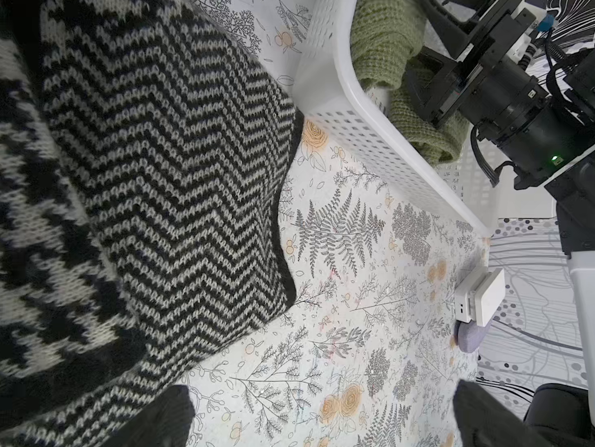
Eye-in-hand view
> Will the fingertips stop short of the white perforated basket near (331,99) if the gripper is pushed forward 0.1 meters? Answer in JSON.
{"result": true}
> gripper right or left of the white perforated basket near (331,99)? Answer in JSON.
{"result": "left"}
> With the gripper held still, would the knit near (388,22) need to move right to line up with it? Answer in JSON.
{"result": false}
> I need the houndstooth cloth near (102,176) lined up with the gripper without moving the gripper. Should I move it left or right, as it appears in the image? Answer in JSON.
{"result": "right"}
> With the camera as the reference point, is the white perforated basket near (331,99) closer or farther than the houndstooth cloth near (102,176)? Answer in JSON.
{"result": "farther"}
> To be placed on the houndstooth cloth near (102,176), does the white perforated basket near (331,99) have to go down or up in the frame? Answer in JSON.
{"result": "down"}
> To get the knit near (388,22) over to the houndstooth cloth near (102,176), would it have to move closer to the camera or farther from the camera? Answer in JSON.
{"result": "closer"}
